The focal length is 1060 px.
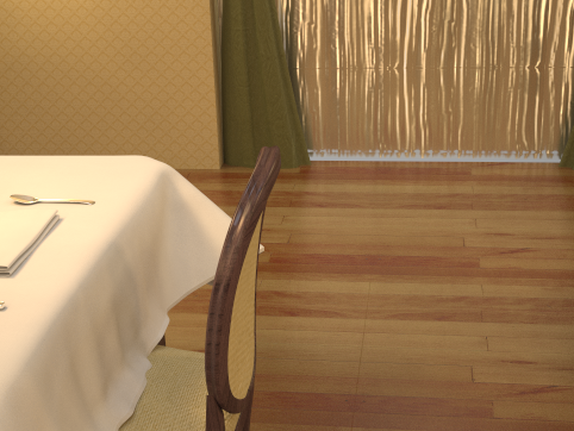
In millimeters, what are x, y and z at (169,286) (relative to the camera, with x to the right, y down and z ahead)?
(-257, 155, 2299)

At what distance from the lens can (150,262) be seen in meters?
2.18

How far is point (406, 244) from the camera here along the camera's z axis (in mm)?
3804

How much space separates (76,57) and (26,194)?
2.41m

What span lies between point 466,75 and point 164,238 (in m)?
2.52

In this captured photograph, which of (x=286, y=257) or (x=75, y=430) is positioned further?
(x=286, y=257)

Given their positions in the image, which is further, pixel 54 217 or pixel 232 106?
pixel 232 106

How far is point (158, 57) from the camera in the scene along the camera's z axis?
448 centimetres

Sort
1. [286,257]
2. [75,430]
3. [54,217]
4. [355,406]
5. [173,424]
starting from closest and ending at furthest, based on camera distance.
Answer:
[75,430] < [173,424] < [54,217] < [355,406] < [286,257]

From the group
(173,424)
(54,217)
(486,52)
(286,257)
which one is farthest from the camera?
(486,52)

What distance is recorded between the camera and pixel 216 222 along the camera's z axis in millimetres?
2388

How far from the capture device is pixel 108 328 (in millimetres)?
1921

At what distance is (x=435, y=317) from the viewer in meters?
3.27

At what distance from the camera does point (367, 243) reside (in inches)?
151

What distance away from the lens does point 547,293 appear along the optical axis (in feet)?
11.2

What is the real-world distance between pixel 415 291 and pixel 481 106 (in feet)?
4.56

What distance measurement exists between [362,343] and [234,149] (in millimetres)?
1716

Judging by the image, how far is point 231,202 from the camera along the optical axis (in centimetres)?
425

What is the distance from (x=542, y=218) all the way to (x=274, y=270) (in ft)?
3.54

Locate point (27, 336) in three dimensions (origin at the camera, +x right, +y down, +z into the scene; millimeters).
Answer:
(-406, 189, 1639)

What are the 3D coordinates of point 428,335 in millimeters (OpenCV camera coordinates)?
(423, 359, 3169)

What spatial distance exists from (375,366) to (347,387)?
0.14 metres

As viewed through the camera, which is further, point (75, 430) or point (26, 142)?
point (26, 142)
